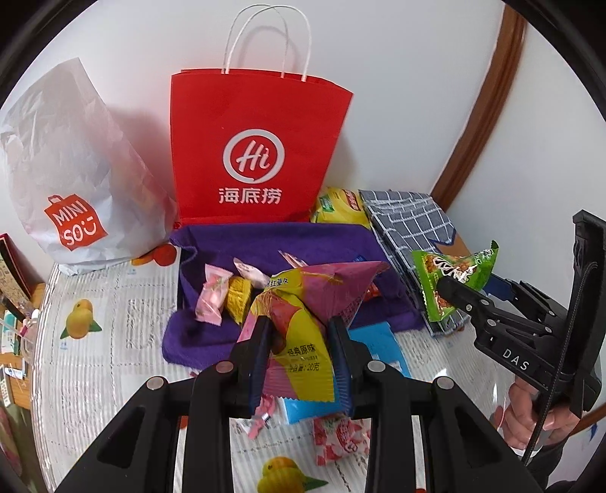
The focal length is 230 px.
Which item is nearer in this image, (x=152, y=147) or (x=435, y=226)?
(x=152, y=147)

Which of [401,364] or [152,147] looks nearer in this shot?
[401,364]

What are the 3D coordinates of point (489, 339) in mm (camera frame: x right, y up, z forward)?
(118, -47, 102)

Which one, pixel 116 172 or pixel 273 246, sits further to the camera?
pixel 273 246

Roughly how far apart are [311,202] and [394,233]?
0.16 meters

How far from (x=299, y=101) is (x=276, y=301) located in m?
0.25

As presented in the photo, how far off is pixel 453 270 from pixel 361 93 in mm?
377

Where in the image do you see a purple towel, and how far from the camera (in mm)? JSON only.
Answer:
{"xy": [264, 239], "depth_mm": 390}

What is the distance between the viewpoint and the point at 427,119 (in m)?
0.42

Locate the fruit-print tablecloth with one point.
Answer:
(94, 360)

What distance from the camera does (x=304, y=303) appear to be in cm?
11.4

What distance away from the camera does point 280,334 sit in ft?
0.35

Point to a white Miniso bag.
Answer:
(64, 189)

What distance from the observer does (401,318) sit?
0.31 m

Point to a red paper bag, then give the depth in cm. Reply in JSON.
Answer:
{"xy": [253, 151], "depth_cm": 28.3}

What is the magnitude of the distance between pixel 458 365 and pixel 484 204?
0.46 meters

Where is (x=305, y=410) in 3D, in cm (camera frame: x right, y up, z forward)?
(0.6, -13.9, 18.9)

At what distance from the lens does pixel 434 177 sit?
581 millimetres

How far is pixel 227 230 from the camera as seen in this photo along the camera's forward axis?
0.36 m

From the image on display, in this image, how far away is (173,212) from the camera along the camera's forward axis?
360mm

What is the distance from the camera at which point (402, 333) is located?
337mm
